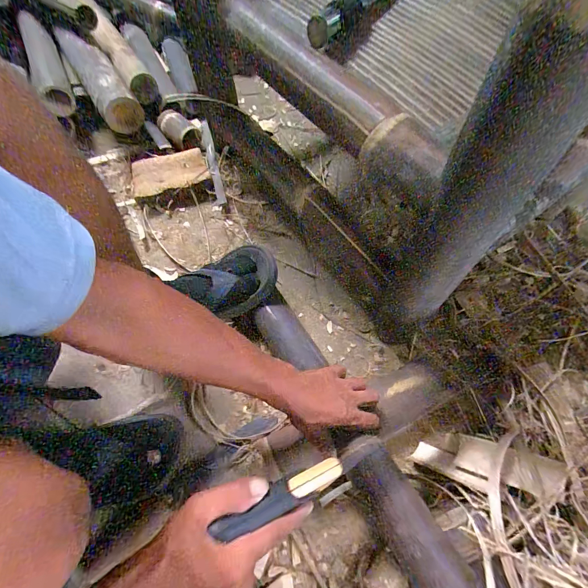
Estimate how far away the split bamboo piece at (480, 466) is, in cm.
46.8
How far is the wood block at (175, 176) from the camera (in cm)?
76.9
